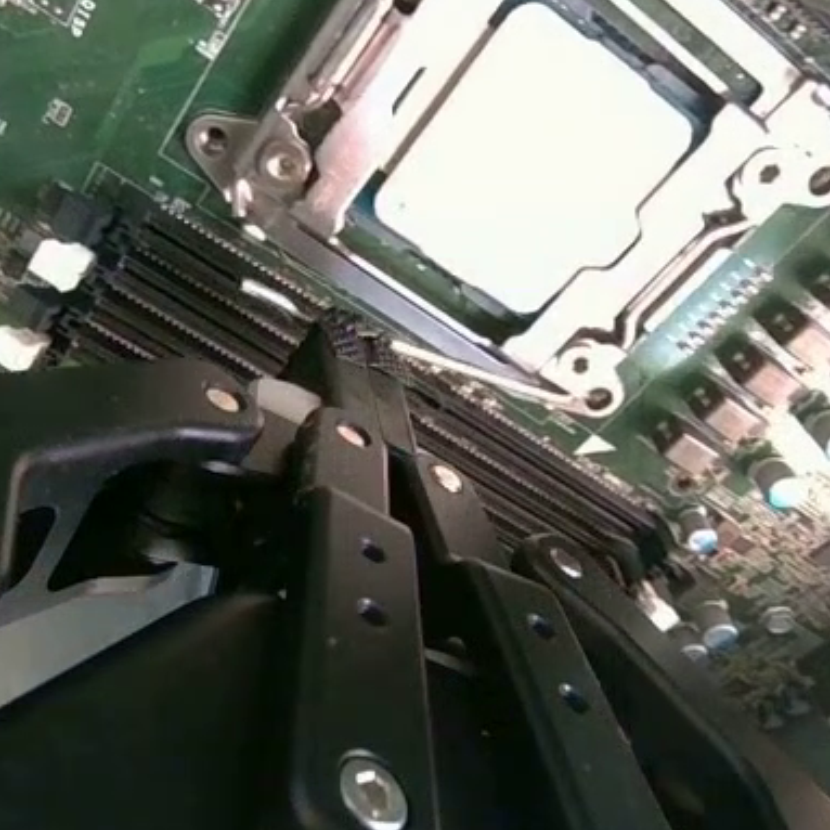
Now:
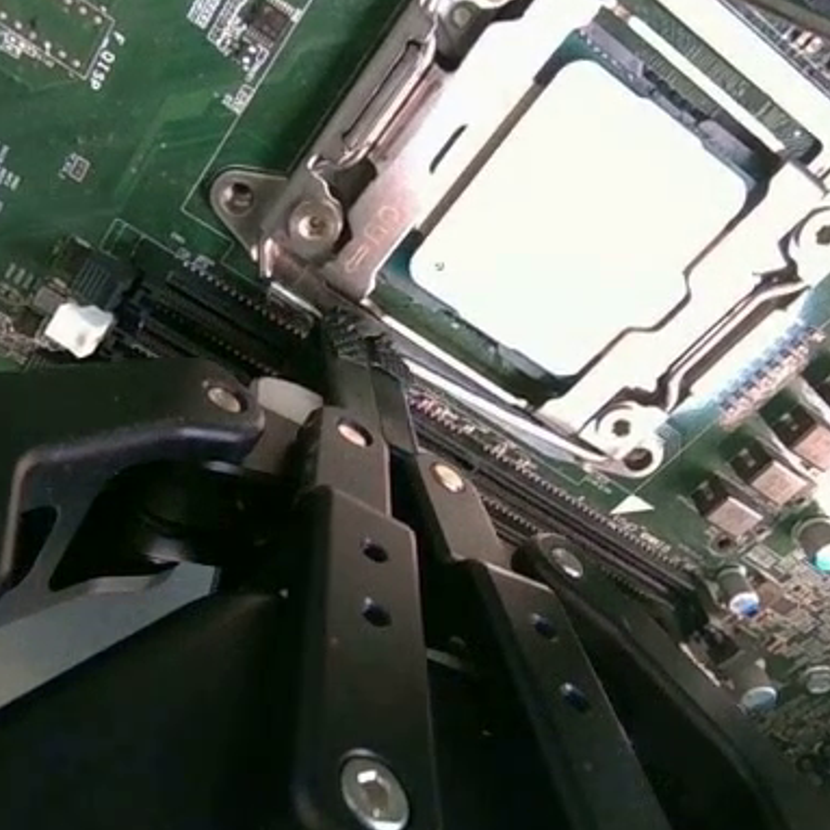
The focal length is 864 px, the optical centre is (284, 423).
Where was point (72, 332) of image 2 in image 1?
[55, 267]
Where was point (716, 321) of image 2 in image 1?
[669, 261]
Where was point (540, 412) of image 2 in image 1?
[503, 350]
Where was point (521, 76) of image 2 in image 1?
[475, 20]
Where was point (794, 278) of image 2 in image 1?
[740, 217]
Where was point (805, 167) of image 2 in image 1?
[747, 109]
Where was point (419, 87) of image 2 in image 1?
[380, 31]
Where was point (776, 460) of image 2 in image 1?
[729, 398]
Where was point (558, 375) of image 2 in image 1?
[519, 313]
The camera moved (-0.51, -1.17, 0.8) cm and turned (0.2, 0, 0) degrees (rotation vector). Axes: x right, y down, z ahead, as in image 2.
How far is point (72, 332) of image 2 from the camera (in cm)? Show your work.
Same point in image 1: (55, 267)
Lens distortion: small
With the camera's turn undone = (55, 267) rotated by (-0.2, 0, 0) degrees = (55, 270)
Parallax in y = 270 - 332 = -62 px
Pixels from centre = 270 - 423 = -153 px
Depth = (focal length × move down - pixels from centre × move ahead) / parallax = (864 × (-1.17) - (-153) × 0.8) / (-62) = (-1010.88 - (-122.4)) / (-62) = -888.48 / (-62) = 14.3 cm
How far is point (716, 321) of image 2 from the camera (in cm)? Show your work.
Same point in image 1: (669, 261)
Lens distortion: small
With the camera's turn undone = (669, 261) rotated by (-0.2, 0, 0) degrees = (669, 264)
Parallax in y = 264 - 321 = -57 px
Pixels from centre = 264 - 423 = -159 px
Depth = (focal length × move down - pixels from centre × move ahead) / parallax = (864 × (-1.17) - (-159) × 0.8) / (-57) = (-1010.88 - (-127.2)) / (-57) = -883.68 / (-57) = 15.5 cm
